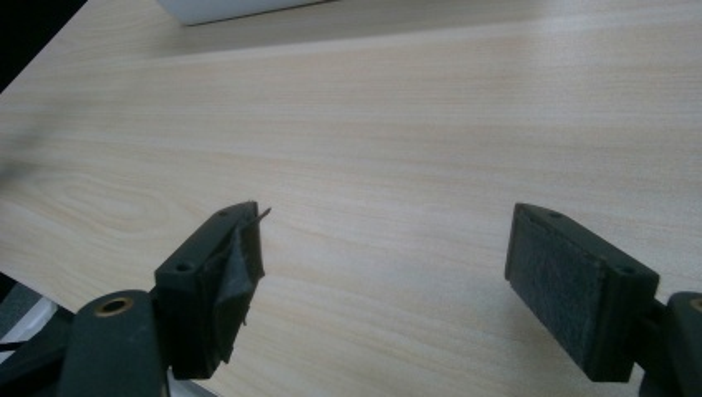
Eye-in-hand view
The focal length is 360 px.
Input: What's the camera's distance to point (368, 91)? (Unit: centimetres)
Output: 19.5 cm.
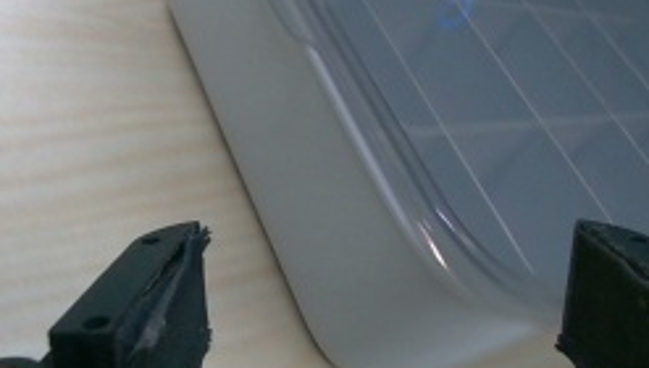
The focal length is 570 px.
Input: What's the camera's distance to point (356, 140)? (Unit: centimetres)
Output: 15.6 cm.
